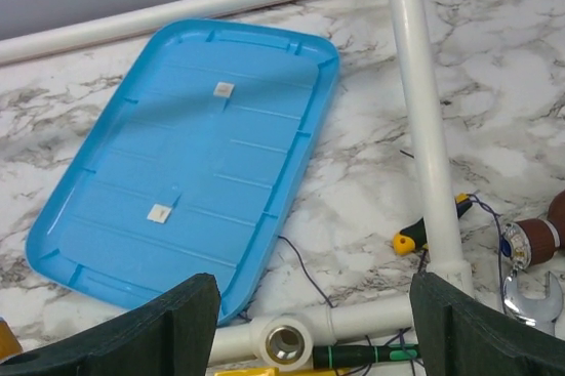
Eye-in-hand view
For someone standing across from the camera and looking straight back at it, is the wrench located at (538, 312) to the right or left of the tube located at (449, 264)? left
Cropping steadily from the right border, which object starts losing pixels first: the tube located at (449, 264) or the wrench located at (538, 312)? the wrench
